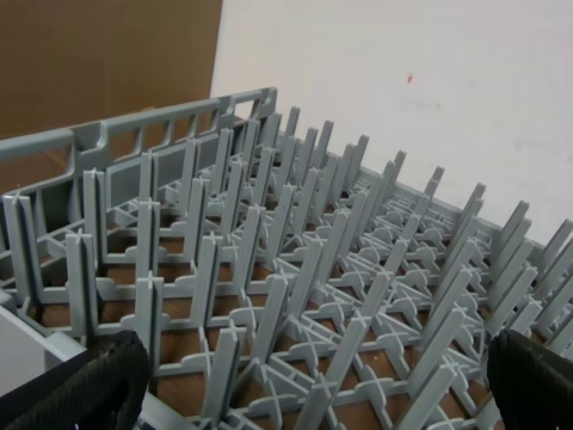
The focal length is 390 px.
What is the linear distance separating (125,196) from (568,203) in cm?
55.3

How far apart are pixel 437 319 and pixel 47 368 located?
0.285 m

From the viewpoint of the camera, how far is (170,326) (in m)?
0.284

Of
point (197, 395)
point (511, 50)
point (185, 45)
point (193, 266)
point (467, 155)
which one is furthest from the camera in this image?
point (185, 45)

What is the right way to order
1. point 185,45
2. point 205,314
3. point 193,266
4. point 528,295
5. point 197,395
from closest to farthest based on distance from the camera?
1. point 197,395
2. point 205,314
3. point 193,266
4. point 528,295
5. point 185,45

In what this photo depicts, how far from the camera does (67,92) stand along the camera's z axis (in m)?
0.517

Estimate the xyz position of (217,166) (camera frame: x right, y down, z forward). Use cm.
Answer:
(-7.5, -5.3, 43.5)

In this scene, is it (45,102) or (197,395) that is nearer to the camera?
(197,395)

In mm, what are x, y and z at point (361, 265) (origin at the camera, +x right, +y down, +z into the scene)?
(75, 51, 383)

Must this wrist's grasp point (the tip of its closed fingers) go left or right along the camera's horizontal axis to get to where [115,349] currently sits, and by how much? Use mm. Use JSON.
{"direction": "left", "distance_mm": 43}

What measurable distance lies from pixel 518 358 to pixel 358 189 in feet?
1.553

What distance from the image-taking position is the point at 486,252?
0.482 meters

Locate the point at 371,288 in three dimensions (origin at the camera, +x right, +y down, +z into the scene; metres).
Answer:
(0.072, 0.061, 0.319)

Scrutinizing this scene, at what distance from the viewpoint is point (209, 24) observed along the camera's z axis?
2.192 feet

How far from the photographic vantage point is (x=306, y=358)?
281mm

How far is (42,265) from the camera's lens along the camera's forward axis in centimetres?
30.6

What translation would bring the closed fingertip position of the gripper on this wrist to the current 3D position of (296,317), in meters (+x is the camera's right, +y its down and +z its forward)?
(0.003, 0.048, 0.215)

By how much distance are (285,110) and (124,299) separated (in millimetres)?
457

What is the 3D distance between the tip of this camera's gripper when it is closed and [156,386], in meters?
0.195

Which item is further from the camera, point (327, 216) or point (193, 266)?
point (327, 216)

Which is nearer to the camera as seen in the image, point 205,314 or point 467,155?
point 205,314

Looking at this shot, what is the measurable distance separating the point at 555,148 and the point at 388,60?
26.1cm

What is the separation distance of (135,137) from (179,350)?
210 mm

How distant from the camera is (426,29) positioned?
1.722ft

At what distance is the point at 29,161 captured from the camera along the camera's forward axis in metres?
0.306

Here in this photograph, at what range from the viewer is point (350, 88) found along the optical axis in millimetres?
603

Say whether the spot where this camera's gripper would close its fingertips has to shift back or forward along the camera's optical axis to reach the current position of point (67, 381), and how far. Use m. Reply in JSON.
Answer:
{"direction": "back", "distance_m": 0.023}
